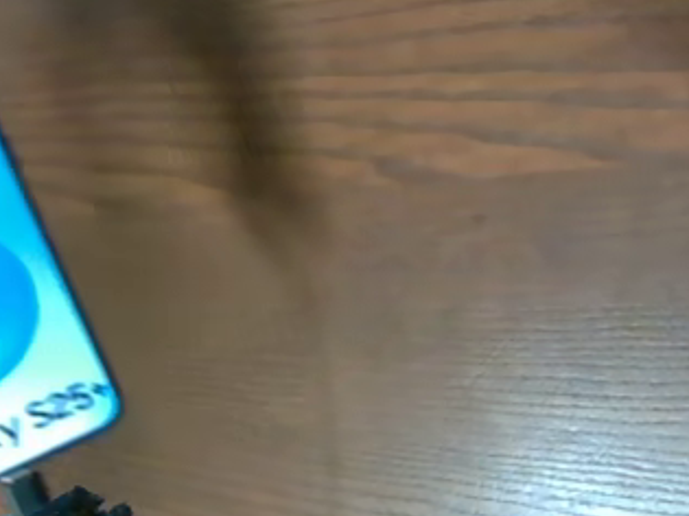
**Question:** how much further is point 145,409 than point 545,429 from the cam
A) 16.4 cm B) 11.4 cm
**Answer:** B) 11.4 cm

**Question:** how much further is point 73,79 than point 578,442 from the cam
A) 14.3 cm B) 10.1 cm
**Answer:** A) 14.3 cm

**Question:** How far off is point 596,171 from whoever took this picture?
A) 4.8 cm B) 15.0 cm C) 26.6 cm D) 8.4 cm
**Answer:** C) 26.6 cm

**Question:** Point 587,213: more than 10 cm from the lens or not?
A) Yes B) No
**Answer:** A) Yes

